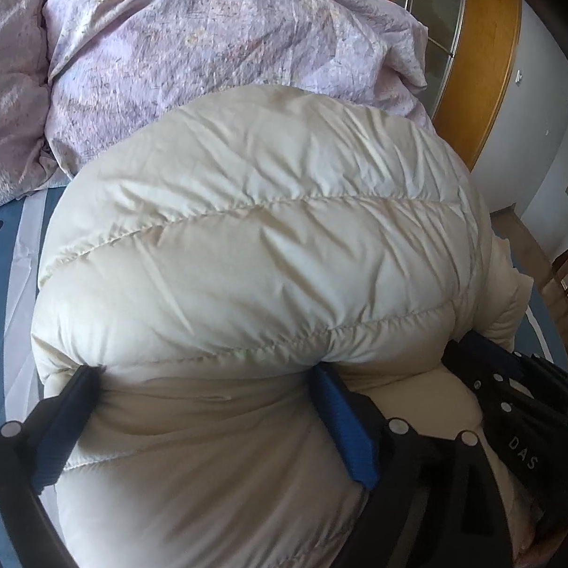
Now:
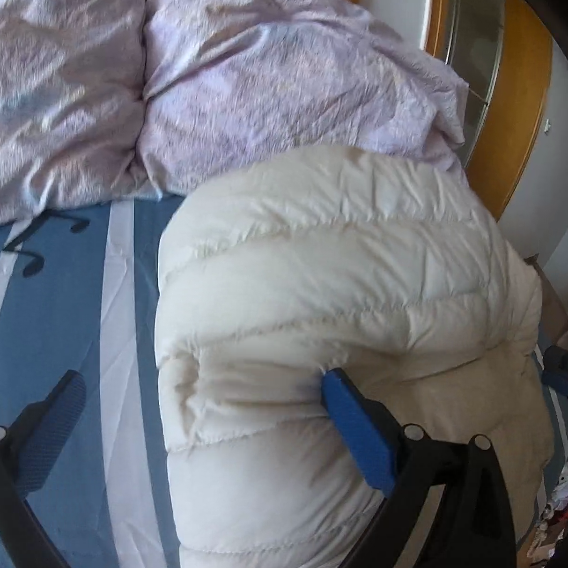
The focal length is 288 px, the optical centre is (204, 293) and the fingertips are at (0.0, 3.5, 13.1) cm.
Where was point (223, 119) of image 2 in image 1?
[127, 85]
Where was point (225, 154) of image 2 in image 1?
[134, 122]
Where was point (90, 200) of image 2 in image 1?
[2, 199]
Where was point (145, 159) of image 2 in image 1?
[52, 146]
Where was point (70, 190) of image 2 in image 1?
out of view
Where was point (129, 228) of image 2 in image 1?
[38, 223]
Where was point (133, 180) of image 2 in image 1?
[43, 169]
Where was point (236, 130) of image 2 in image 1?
[143, 95]
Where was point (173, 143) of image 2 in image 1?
[76, 122]
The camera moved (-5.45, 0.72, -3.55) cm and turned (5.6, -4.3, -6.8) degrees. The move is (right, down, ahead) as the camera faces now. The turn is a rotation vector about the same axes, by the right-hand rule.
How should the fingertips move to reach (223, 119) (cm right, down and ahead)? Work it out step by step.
In image 1: (127, 85)
Lens distortion: too large to triangulate
Depth by eye ≈ 27.4 cm
Right of the camera ≈ 2.0 cm
Down from the camera ≈ -19.1 cm
Offset = (right, down, depth) - fingertips = (2.0, -19.1, 27.4) - (0.0, 3.5, 13.1) = (2.0, -22.6, 14.3) cm
If I closed now, would that point be between the fingertips? no
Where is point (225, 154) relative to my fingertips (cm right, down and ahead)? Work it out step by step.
In image 1: (134, 122)
Lens distortion: too large to triangulate
Depth by eye ≈ 29.2 cm
Right of the camera ≈ 2.3 cm
Down from the camera ≈ -15.4 cm
Offset = (right, down, depth) - fingertips = (2.3, -15.4, 29.2) - (0.0, 3.5, 13.1) = (2.3, -18.9, 16.1) cm
If I closed now, would that point be between the fingertips? no
